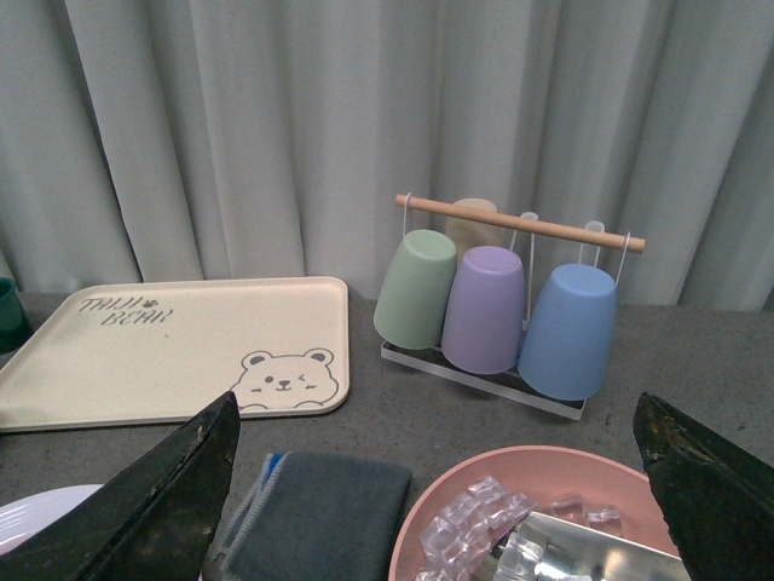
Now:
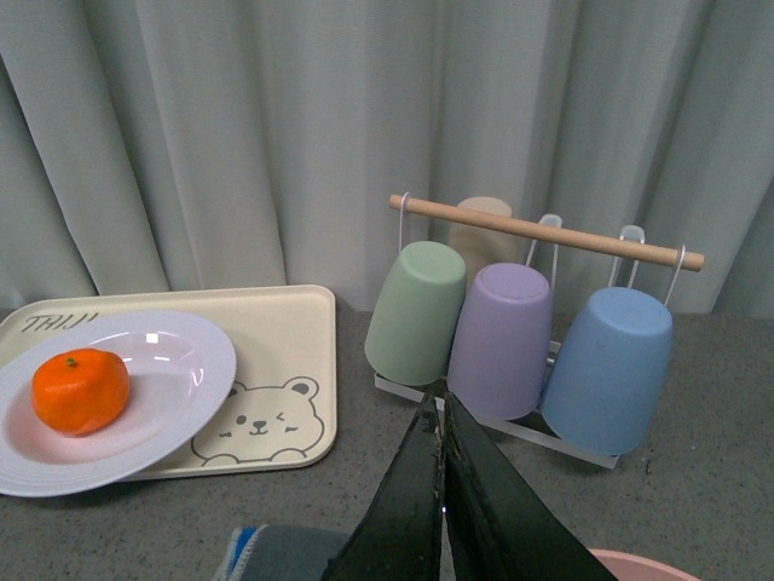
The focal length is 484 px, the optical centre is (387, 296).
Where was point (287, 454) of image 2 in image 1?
[307, 405]
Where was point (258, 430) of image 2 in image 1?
[283, 387]
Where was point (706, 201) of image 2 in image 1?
[667, 205]
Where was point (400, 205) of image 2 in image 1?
[404, 202]
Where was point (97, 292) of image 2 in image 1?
[142, 279]
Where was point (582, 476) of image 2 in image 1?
[552, 425]
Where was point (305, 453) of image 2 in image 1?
[322, 404]
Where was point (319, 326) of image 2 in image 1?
[334, 309]
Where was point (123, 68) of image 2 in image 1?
[178, 89]
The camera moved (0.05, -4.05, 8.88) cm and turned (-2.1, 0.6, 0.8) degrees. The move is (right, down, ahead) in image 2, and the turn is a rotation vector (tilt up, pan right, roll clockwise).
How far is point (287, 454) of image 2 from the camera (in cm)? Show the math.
Same point in image 1: (307, 405)
Lens distortion: small
With the camera's turn undone = (307, 405) rotated by (2.1, -0.6, -0.8) degrees = (304, 388)
Shift in y = 388 - 454 = -66 px
Pixels from centre = 388 - 296 = 92 px
Depth = (focal length * move down - pixels from centre * move ahead) / shift = (484 * (-4.05) - 92 * 8.88) / (-66) = (-1960.2 - 816.96) / (-66) = -2777.16 / (-66) = 42.1 cm
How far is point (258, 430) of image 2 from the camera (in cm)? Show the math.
Same point in image 1: (283, 387)
Lens distortion: small
With the camera's turn undone = (283, 387) rotated by (2.1, -0.6, -0.8) degrees = (280, 370)
Shift in y = 370 - 430 = -60 px
Pixels from centre = 370 - 296 = 74 px
Depth = (focal length * move down - pixels from centre * move ahead) / shift = (484 * (-4.05) - 74 * 8.88) / (-60) = (-1960.2 - 657.12) / (-60) = -2617.32 / (-60) = 43.6 cm
